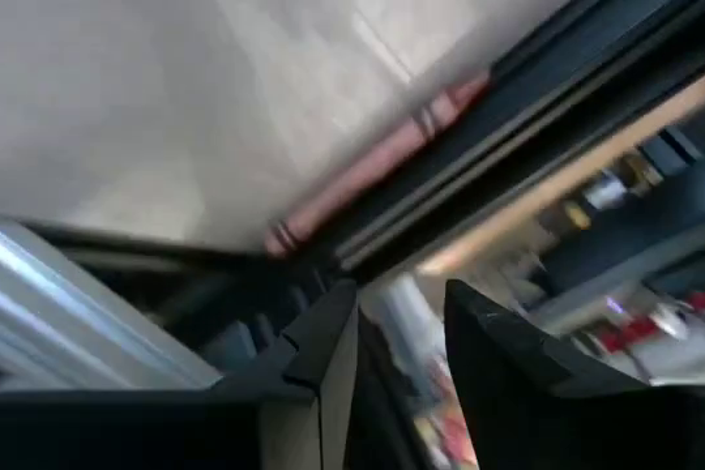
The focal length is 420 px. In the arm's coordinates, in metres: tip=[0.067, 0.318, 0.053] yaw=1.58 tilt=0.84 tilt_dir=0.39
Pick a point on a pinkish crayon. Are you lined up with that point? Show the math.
Pinkish crayon: pixel (379, 156)
Spot straight below the gripper: (341, 152)
Gap right in the picture ≈ 0.012 m
Gap up in the picture ≈ -0.006 m
Picture right, in the arm's axes = (cos(yaw), sin(yaw)) = (cos(1.58), sin(1.58)) = (-0.009, 1.000)
Picture up, in the arm's axes = (-sin(yaw), cos(yaw)) = (-1.000, -0.009)
Move = gap right × picture right + gap up × picture up = 0.012 × (-0.009, 1.000) + (-0.006) × (-1.000, -0.009) = (0.006, 0.012) m
New position = tip + move = (0.067, 0.318) + (0.006, 0.012) = (0.073, 0.330) m
Length of the move = √(0.006² + 0.012²) = 0.013 m
Lined up (within 0.02 m)? 0.013 < 0.02, so yes
